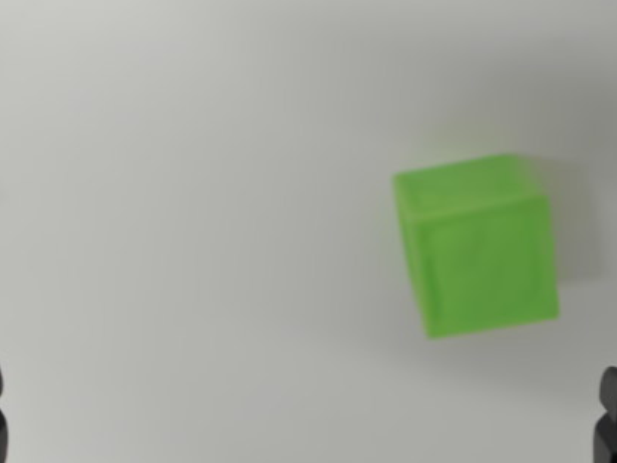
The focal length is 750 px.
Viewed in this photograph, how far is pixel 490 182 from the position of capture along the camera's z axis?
0.30 m

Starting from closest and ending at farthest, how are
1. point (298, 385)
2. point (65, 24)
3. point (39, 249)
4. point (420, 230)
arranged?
point (420, 230) < point (65, 24) < point (39, 249) < point (298, 385)

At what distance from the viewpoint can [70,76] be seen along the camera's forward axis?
1.053 feet

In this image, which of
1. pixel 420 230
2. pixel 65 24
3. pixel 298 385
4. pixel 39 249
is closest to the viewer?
pixel 420 230

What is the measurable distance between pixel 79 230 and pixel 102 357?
2.62 inches

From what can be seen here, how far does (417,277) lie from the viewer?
297 mm

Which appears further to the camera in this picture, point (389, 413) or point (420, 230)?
point (389, 413)

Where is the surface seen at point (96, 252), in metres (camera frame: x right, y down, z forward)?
(-0.098, 0.009, 0.351)

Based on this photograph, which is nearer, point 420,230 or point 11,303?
point 420,230

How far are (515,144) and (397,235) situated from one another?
67mm

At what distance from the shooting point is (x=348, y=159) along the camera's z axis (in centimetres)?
33.3

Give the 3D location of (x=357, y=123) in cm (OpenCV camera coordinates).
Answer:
(2.1, -4.8, 32.7)

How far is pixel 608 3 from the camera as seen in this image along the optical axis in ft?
1.01

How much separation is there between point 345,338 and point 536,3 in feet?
0.57

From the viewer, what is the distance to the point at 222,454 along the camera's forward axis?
0.39 meters

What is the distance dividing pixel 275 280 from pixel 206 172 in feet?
0.20

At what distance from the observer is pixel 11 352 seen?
14.58 inches

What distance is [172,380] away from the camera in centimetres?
37.5

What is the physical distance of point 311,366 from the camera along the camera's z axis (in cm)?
37.2

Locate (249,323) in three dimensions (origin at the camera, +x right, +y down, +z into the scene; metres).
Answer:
(-0.028, 0.044, 0.364)

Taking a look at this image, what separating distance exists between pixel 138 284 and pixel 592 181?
21.4 cm

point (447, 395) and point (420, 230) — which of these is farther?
point (447, 395)

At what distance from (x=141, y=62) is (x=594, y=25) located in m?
0.19
